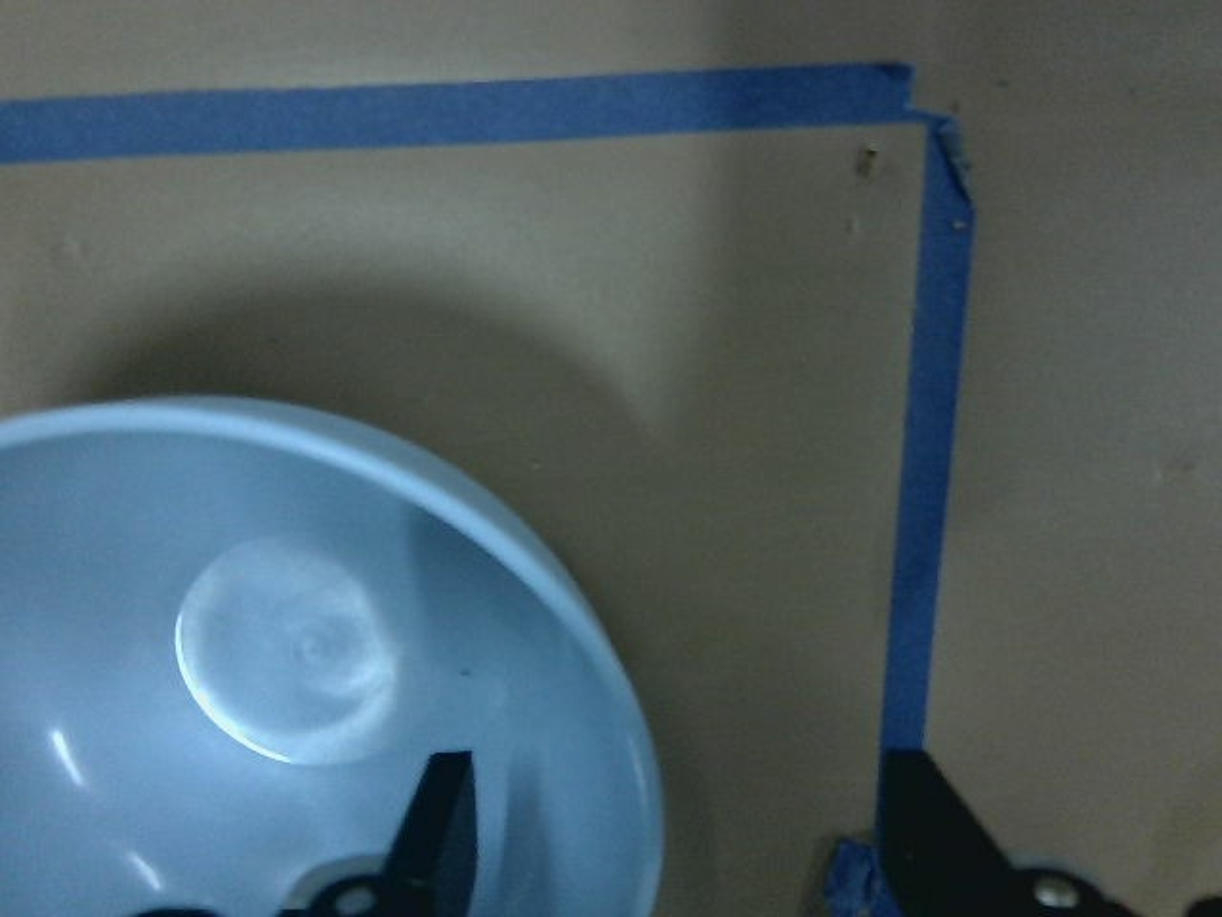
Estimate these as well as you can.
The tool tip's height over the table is 3.2 cm.
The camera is 16.4 cm above the table.
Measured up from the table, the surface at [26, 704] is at 1.7 cm.
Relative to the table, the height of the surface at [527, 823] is 2.2 cm.
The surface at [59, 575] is 1.7 cm above the table.
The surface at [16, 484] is 2.7 cm above the table.
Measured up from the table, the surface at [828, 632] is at 0.0 cm.
